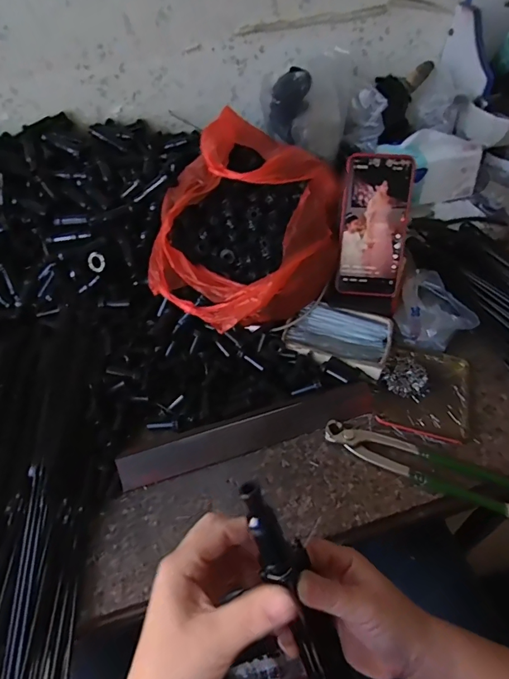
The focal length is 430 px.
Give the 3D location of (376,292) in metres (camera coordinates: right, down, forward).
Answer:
(0.154, -0.059, 0.549)

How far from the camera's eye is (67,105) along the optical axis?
672 mm

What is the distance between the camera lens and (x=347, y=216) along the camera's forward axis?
52.8cm

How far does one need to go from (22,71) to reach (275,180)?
42.6 centimetres

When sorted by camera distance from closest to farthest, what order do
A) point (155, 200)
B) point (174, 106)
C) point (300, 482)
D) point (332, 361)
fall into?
point (300, 482)
point (332, 361)
point (155, 200)
point (174, 106)

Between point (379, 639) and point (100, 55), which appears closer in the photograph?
point (379, 639)

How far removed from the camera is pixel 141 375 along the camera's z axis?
49.7cm

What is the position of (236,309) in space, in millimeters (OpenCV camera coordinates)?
(-21, -34, 491)

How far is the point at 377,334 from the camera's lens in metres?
0.548

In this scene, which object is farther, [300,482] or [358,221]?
[358,221]

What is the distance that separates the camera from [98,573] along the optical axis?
40.0 cm

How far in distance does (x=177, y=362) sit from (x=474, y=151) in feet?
1.912

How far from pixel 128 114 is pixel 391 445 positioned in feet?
2.106

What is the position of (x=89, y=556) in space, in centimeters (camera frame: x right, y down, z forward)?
(-15.4, 20.3, 40.5)

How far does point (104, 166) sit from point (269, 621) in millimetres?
605

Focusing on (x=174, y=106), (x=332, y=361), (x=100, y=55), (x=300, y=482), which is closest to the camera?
(x=300, y=482)

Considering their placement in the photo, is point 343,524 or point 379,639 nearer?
point 379,639

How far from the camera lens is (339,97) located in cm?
68.3

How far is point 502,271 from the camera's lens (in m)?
0.578

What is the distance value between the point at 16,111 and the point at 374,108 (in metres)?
0.556

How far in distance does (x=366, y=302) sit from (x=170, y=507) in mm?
338

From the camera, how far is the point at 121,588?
1.292 feet

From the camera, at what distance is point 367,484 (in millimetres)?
451
